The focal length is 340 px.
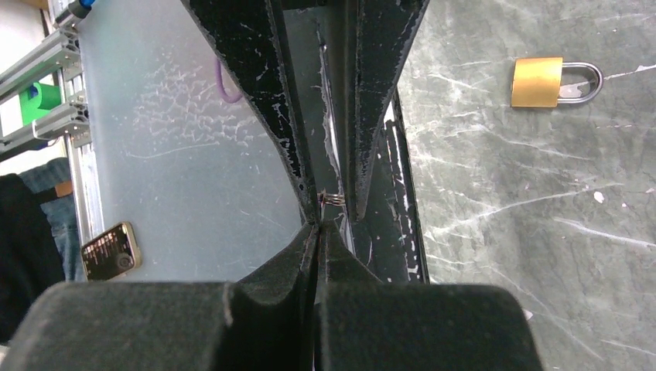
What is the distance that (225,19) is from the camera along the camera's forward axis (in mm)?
69

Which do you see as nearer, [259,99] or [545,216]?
[259,99]

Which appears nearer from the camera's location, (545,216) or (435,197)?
(545,216)

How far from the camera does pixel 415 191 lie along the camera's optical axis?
305 mm

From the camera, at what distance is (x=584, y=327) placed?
0.250m

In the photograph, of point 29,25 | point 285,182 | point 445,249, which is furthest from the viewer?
point 29,25

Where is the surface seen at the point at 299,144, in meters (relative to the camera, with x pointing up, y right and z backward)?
(0.011, -0.010, -0.096)

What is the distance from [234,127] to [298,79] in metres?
0.106

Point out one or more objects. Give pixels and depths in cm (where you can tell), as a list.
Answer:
- ring (333,199)
- brass padlock (551,82): 24.3 cm

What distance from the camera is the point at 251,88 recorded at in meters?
0.078

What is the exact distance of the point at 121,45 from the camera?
1.644ft

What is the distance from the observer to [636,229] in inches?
9.22

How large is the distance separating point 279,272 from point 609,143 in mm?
267

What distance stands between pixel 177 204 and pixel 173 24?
241mm

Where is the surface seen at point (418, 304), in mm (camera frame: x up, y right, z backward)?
(-12, 8, -32)

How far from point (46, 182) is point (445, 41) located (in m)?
0.946

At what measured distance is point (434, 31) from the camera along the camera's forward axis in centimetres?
29.3

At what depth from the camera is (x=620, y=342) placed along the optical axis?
240mm
